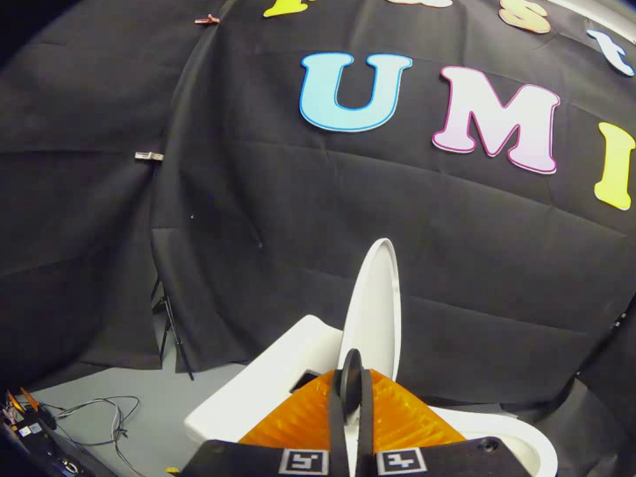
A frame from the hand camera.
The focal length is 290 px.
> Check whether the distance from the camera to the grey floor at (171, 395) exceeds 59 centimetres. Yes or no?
Yes.
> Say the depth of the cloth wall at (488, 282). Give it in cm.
Approximately 68.9 centimetres.
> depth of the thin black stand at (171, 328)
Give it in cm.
Approximately 123.8 centimetres.
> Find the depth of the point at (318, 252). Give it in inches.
Approximately 34.4 inches.
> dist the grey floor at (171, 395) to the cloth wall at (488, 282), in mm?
Approximately 1443 millimetres.
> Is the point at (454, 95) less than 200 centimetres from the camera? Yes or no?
Yes.
